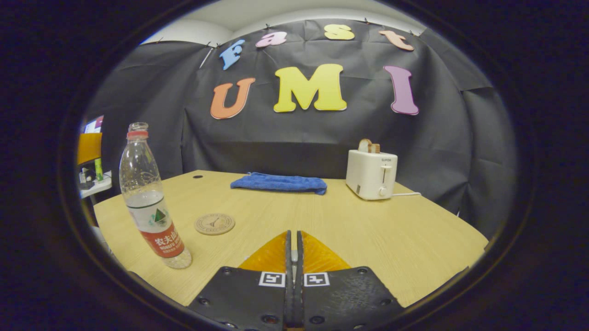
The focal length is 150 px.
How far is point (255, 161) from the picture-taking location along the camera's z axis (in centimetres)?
73.9

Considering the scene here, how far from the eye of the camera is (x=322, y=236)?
9.82 inches

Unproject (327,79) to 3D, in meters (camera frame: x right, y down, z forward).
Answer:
(0.154, -0.503, 0.578)

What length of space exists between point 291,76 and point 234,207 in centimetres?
74.9

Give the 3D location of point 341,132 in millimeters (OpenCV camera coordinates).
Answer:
(202, -188, 609)

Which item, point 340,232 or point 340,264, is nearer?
point 340,264

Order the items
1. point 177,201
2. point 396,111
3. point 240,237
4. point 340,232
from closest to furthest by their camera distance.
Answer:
point 240,237 → point 340,232 → point 177,201 → point 396,111

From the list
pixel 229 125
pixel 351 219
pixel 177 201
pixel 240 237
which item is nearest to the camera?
pixel 240 237

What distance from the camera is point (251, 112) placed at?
71.1 cm

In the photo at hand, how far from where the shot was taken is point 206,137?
0.784 metres

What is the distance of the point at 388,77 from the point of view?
1.501 ft

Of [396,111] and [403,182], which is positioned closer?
[396,111]

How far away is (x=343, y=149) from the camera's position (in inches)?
24.50

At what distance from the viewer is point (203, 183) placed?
56.5cm

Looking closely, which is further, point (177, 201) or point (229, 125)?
point (229, 125)

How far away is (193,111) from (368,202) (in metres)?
1.192

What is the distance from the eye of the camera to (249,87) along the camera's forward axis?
2.298 feet

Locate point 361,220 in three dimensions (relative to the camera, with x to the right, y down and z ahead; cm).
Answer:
(15.5, 13.7, 30.2)

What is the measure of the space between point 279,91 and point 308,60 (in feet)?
0.901

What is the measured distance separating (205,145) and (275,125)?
50.3 cm

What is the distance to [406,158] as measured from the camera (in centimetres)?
54.8

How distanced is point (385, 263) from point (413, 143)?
2.055ft

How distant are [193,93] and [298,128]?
38.52 inches
